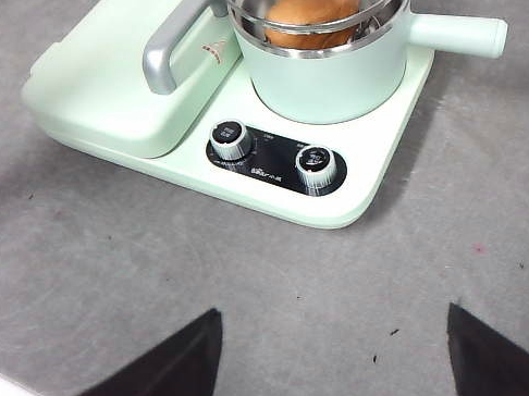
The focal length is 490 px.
Operator: After rotating the image 180 degrees, would the appliance @ (303, 192) be shown lower than the brown potato @ (315, 3)?
A) yes B) no
Robot: B
Operator: If the picture loses rows of pixels from its top, does the appliance @ (303, 192) outlast the brown potato @ (315, 3)?
A) no B) yes
Robot: B
